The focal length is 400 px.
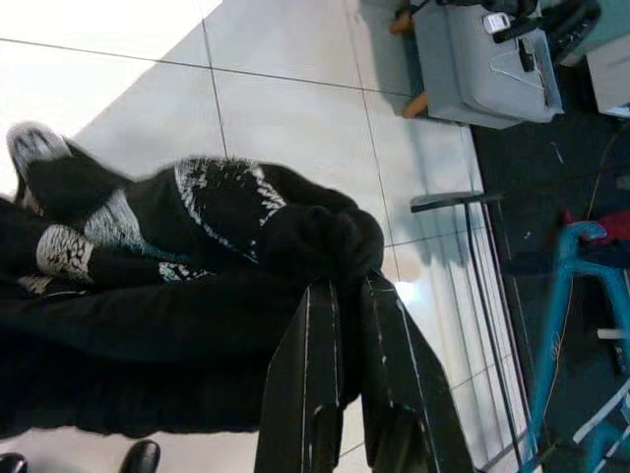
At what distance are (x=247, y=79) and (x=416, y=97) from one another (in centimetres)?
61.8

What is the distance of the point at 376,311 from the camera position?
0.276 ft

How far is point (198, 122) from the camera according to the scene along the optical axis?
35.44 inches

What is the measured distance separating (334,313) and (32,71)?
0.899 meters

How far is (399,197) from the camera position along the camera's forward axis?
1261 millimetres

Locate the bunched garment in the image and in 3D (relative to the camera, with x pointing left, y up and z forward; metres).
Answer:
(285, 221), at (0.010, 0.004, 0.119)

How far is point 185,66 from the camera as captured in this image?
0.892 metres

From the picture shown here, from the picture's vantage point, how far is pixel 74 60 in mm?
775

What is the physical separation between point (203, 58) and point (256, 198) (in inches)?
35.25

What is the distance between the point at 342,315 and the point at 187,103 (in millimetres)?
903

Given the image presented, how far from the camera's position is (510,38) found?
3.641 ft

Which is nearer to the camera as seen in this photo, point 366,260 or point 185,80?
point 366,260

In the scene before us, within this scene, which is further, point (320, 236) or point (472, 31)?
point (472, 31)

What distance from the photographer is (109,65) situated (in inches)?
31.87

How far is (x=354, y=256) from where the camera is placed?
0.101 metres

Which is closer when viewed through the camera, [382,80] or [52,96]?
[52,96]

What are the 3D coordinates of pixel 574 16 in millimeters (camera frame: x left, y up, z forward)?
(-908, 777, 1425)

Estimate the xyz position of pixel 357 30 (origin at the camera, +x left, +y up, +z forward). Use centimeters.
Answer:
(-11.7, 61.6, 120.3)
